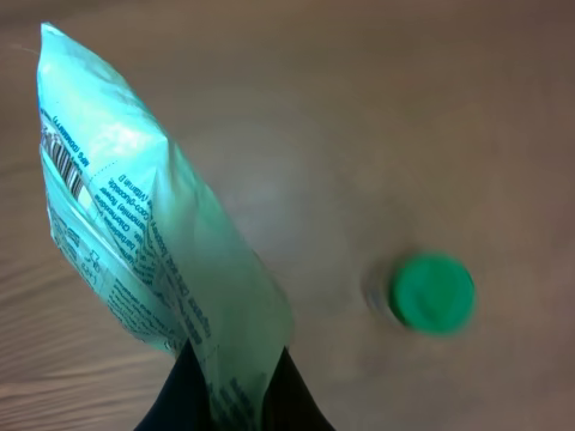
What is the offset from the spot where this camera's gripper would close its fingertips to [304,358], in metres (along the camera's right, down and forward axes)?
(0.026, 0.105, 0.287)

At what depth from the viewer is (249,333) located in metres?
0.074

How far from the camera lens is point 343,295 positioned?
39.4 centimetres

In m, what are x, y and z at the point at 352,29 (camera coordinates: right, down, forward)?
(0.070, -0.203, 0.429)

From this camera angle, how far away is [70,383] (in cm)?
35.1

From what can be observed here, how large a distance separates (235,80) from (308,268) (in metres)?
0.210

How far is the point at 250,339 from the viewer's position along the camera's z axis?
0.242ft

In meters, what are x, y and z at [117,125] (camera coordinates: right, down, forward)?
(-0.038, -0.020, 0.084)

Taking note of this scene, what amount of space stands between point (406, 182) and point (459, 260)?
9.4 cm

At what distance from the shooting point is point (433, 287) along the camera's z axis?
32.0 centimetres

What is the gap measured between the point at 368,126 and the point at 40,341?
1.291ft

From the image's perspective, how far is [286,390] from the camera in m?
0.066

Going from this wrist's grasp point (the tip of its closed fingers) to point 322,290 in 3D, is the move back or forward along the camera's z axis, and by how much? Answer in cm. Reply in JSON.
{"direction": "forward", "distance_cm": 29.7}

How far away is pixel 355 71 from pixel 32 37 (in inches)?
13.65

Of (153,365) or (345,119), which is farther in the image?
(345,119)

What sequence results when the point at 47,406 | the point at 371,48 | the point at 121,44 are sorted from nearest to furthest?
the point at 47,406 → the point at 121,44 → the point at 371,48

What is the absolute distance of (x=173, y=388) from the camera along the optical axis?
0.212 ft

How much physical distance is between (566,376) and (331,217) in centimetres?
27.7

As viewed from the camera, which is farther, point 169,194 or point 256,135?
point 256,135

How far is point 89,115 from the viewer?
85 mm

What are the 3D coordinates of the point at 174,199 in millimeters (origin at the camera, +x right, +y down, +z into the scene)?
(-24, -3, 79)

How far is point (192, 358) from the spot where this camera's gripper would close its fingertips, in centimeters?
2.1

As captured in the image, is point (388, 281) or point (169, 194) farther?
point (388, 281)

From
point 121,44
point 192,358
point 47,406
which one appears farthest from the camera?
point 121,44

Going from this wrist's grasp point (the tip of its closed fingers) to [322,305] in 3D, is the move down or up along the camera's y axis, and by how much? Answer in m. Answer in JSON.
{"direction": "down", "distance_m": 0.055}

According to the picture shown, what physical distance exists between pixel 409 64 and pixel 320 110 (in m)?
0.112

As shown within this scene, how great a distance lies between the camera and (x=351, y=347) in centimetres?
38.9
